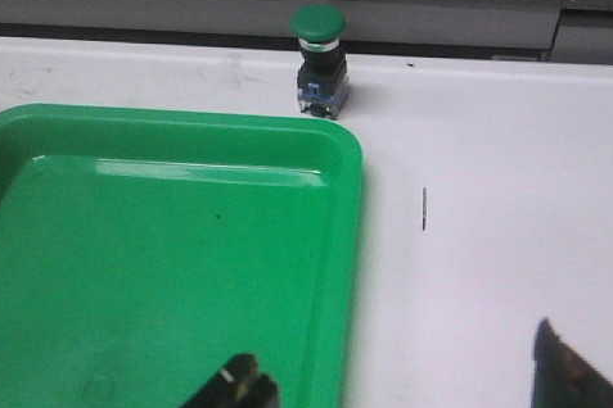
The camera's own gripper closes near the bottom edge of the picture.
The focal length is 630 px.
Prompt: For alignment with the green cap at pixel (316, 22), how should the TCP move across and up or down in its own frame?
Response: 5.5 cm to the left / 4.7 cm up.

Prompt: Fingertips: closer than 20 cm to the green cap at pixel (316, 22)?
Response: No.

